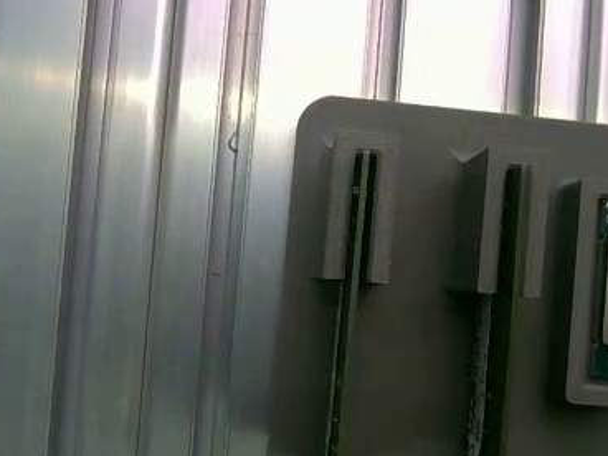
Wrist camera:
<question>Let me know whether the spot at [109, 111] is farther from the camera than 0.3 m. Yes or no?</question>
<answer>no</answer>
